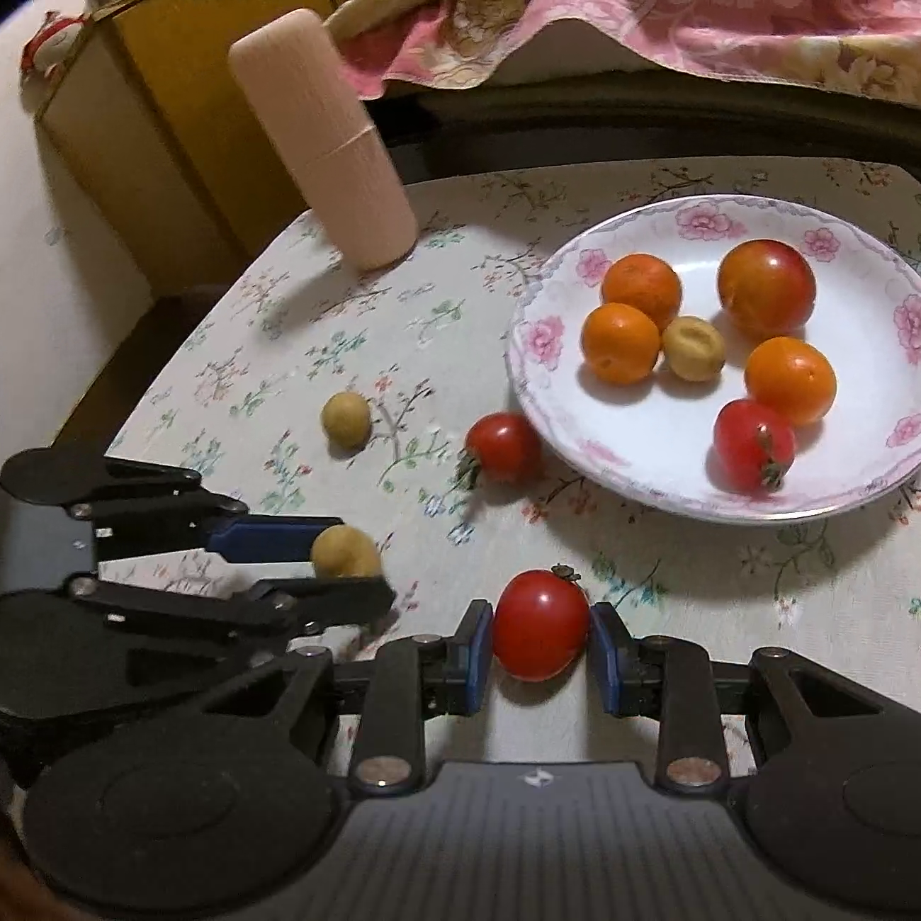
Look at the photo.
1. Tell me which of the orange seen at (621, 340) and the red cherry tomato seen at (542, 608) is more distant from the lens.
I think the orange.
